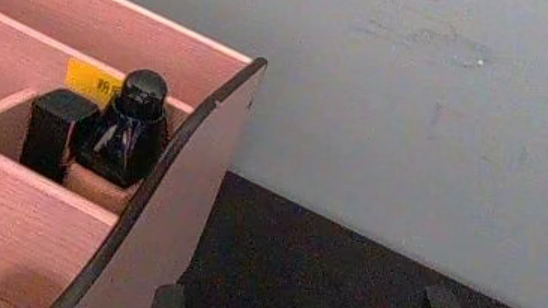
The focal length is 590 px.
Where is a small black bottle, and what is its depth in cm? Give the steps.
Location: (125, 144)
Endpoints: (105, 176), (163, 81)
Size in the image = sqrt((163 - 105)^2 + (176 - 81)^2) = 111 px
Actual size ≈ 4.1 cm
Distance from the camera = focal length * actual size / size in the image = 590 * 4.1 / 111 = 21.8 cm
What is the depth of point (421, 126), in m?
0.41
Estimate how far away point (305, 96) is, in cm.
42.7
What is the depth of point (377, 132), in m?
0.42
